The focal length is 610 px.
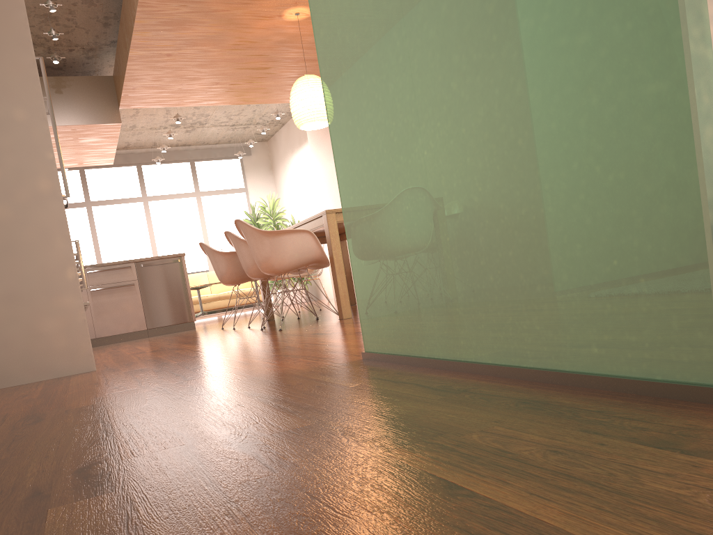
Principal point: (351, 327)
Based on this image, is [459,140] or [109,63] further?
[109,63]

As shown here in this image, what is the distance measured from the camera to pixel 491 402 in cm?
121

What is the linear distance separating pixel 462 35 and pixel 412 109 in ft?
0.87

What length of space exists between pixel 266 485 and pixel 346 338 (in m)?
2.14

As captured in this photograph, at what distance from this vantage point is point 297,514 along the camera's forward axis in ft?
2.55

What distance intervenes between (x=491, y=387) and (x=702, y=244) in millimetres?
535

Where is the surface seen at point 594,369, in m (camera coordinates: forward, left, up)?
(1.19, -0.47, -0.08)

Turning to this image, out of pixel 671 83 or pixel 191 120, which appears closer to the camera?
pixel 671 83

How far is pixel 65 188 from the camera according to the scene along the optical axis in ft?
12.9

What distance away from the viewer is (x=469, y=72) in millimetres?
1366

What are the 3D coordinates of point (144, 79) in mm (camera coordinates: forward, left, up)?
(6720, 2267, 2704)

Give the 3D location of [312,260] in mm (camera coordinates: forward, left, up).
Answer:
(4604, 297, 502)

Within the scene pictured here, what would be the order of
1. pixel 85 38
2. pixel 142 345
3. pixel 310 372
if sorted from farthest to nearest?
pixel 85 38, pixel 142 345, pixel 310 372

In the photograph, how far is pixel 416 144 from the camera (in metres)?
1.61

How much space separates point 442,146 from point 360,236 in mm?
562

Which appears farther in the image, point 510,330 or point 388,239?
point 388,239

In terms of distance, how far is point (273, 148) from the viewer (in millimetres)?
12538

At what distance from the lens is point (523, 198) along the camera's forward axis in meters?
1.28

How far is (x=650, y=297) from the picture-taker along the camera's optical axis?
1041 mm

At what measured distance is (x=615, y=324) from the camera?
3.67 feet

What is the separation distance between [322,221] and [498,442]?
3822mm

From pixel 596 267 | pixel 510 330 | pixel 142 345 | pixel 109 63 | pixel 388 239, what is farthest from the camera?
pixel 109 63

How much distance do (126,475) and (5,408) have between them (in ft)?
5.32
